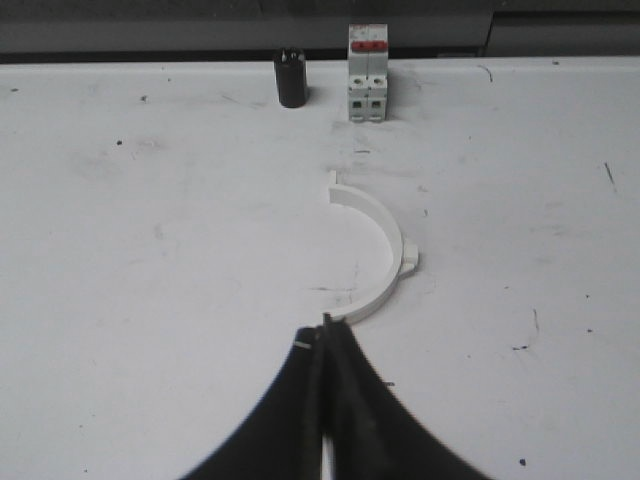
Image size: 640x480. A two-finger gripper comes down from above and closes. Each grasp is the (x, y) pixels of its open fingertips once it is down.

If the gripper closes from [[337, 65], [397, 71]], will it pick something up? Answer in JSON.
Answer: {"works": true}

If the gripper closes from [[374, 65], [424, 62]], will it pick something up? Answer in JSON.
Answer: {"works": false, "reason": "finger_hits_object"}

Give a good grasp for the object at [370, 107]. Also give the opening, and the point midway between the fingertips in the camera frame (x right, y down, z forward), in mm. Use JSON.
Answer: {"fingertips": [[337, 68], [398, 67]], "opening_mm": 55, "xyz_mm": [47, -148, 455]}

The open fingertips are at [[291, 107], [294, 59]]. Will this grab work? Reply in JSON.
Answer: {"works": true}

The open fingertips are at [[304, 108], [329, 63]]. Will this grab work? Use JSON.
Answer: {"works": false, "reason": "slips"}

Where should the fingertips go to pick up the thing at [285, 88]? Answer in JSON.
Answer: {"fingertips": [[266, 86], [318, 80]]}

